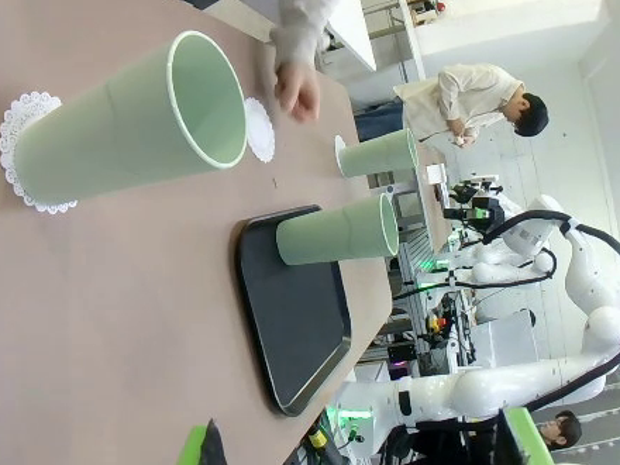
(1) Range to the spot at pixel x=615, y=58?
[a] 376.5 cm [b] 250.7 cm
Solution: a
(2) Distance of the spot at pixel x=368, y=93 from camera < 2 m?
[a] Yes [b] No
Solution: b
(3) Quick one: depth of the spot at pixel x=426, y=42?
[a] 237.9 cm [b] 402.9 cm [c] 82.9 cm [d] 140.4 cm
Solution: b
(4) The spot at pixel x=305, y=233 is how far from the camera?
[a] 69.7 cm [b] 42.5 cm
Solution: a
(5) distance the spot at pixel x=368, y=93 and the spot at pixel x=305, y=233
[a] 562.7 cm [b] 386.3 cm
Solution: b
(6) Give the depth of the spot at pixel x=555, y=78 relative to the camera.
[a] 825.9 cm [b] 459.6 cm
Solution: b
